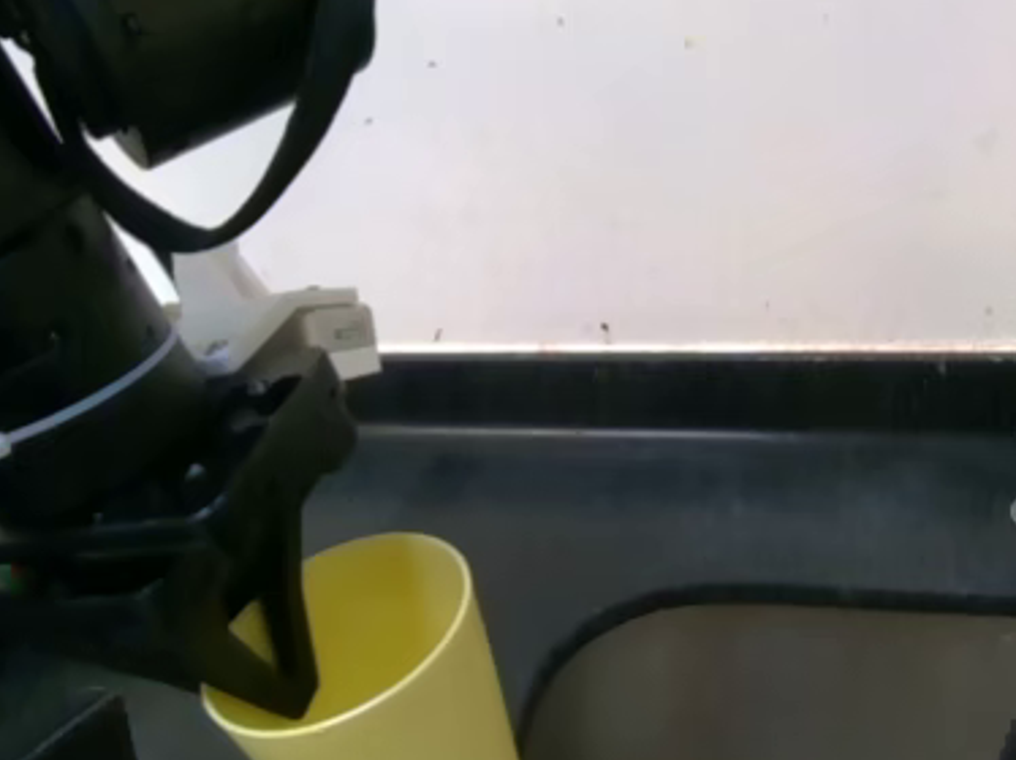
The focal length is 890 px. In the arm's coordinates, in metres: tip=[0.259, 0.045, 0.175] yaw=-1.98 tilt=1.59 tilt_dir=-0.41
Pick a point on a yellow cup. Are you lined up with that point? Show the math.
Yellow cup: at (387, 723)
Spot straight below the gripper: below the image
Error right in the image ≈ -0.053 m
Error up in the image ≈ 0.083 m
Image right, in the arm's axes = (cos(yaw), sin(yaw)) = (cos(-1.98), sin(-1.98)) = (-0.398, -0.917)
Image up, in the arm's axes = (-sin(yaw), cos(yaw)) = (0.917, -0.398)
Move = error right · image right + error up · image up = -0.053 · (-0.398, -0.917) + 0.083 · (0.917, -0.398) = (0.097, 0.016) m
Target = tip + move = (0.259, 0.045) + (0.097, 0.016) = (0.356, 0.061) m
Distance to move = √(0.097² + 0.016²) = 0.098 m
Lined up (within 0.02 m)? 0.098 ≥ 0.02, so no
